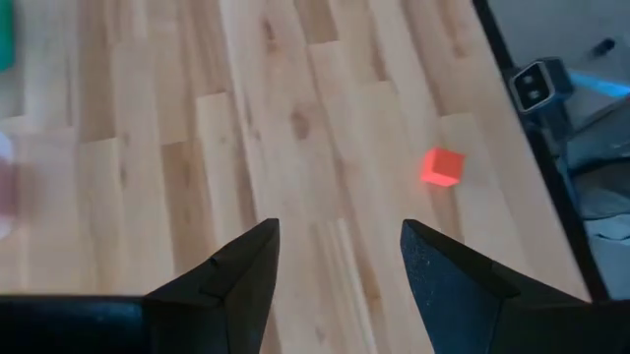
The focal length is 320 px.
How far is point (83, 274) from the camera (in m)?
0.300
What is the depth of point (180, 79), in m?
0.355
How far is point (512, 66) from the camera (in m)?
0.379
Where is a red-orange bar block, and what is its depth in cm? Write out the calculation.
Pixel: (443, 165)
Endpoints: (423, 162), (462, 172)
Span in pixels = sqrt((462 - 423)^2 + (172 - 162)^2) = 40 px
Physical span ≈ 3.9 cm
Depth = focal length * physical span / span in pixels = 320 * 3.9 / 40 = 31.2 cm
